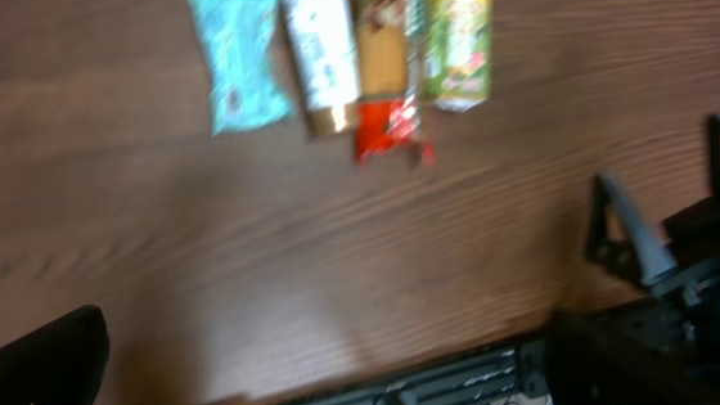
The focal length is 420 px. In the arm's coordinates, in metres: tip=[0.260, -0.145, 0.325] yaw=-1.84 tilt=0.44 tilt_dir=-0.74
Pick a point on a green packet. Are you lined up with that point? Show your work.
Green packet: pixel (457, 58)
Going straight down, the gripper lands at: (249, 195)
Offset right in the image: about 0.206 m
Offset up in the image: about 0.140 m
Image right, in the arm's axes = (cos(yaw), sin(yaw)) = (cos(-1.84), sin(-1.84)) = (-0.266, -0.964)
Image up, in the arm's axes = (-sin(yaw), cos(yaw)) = (0.964, -0.266)
Move = offset right * image right + offset up * image up = 0.206 * (-0.266, -0.964) + 0.140 * (0.964, -0.266) = (0.080, -0.236) m
Target = tip + move = (0.260, -0.145) + (0.080, -0.236) = (0.340, -0.381) m
Distance to move = sqrt(0.080^2 + (-0.236)^2) = 0.249 m
Lined up (within 0.02 m)? 0.249 >= 0.02, so no
